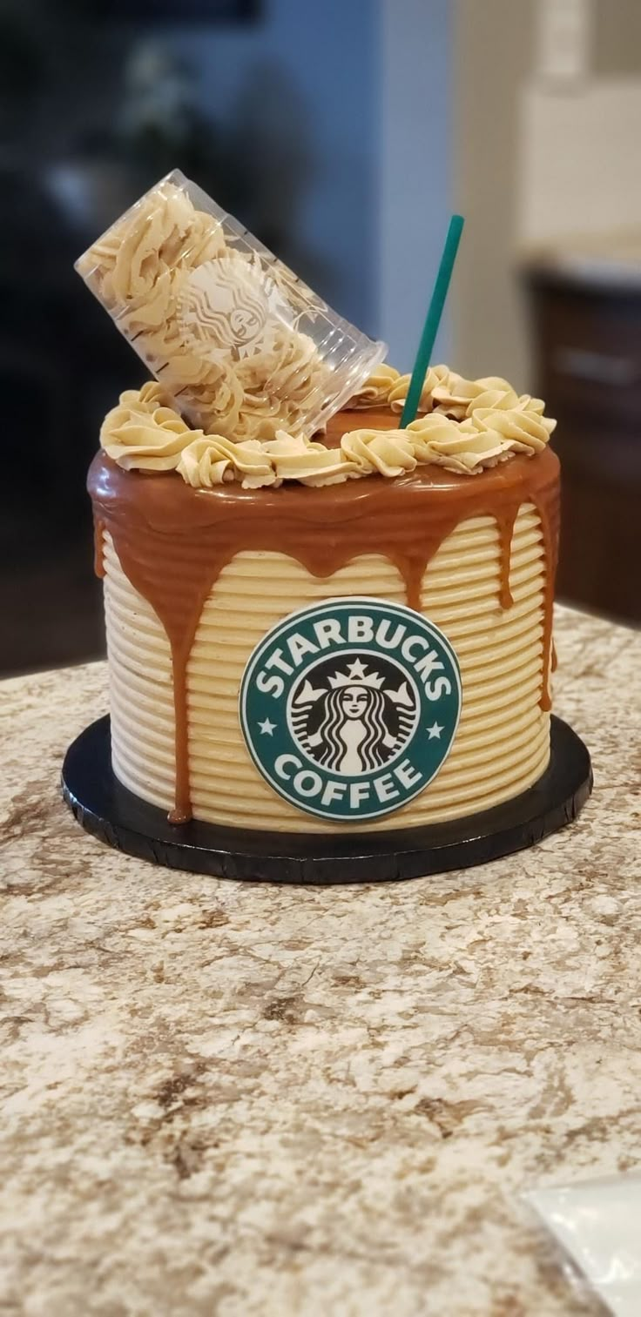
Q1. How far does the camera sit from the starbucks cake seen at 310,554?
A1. The camera is 985 mm from the starbucks cake seen at 310,554.

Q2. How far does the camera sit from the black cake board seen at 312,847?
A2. The camera is 1018 mm from the black cake board seen at 312,847.

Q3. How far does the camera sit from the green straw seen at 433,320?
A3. The camera is 1042 mm from the green straw seen at 433,320.

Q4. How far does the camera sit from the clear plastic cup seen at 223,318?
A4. The camera is 1016 mm from the clear plastic cup seen at 223,318.

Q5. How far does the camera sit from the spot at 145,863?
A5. The camera is 1027 mm from the spot at 145,863.

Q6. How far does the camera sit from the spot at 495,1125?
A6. The camera is 831 mm from the spot at 495,1125.

